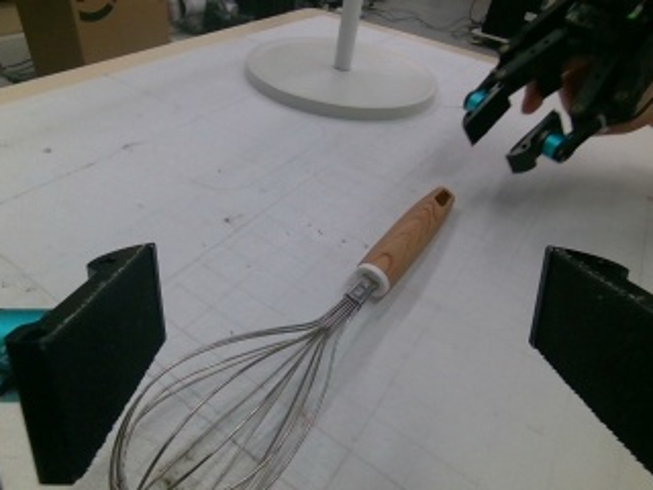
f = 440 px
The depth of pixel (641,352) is 0.072m.
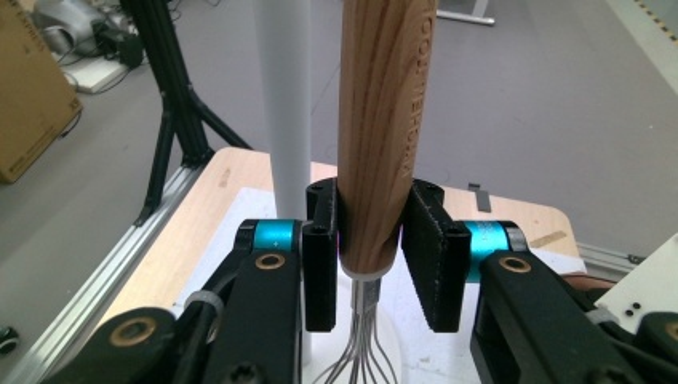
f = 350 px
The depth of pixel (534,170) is 1.529m.
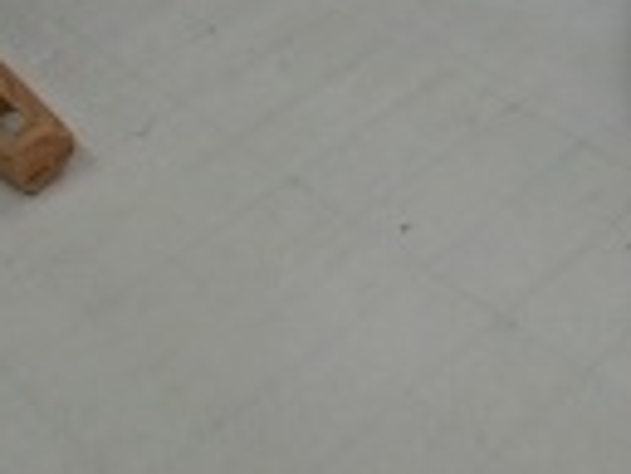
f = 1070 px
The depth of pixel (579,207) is 0.211m.
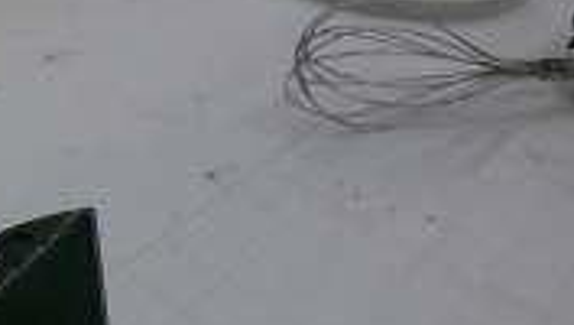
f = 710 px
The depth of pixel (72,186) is 0.275m.
